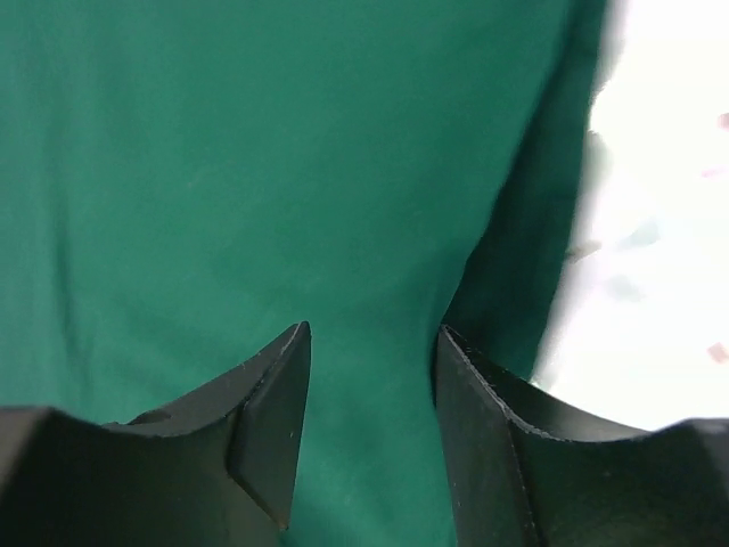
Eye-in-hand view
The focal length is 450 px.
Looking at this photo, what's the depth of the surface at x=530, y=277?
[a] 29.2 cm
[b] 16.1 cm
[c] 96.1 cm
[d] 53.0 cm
b
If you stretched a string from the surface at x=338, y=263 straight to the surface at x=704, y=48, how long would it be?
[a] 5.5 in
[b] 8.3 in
a
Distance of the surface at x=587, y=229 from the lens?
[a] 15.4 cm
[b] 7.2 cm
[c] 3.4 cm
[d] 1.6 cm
a
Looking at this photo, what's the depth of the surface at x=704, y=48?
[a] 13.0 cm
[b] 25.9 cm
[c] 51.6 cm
a
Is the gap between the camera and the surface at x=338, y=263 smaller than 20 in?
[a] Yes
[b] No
a
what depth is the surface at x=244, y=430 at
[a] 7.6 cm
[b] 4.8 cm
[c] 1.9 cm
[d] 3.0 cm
a
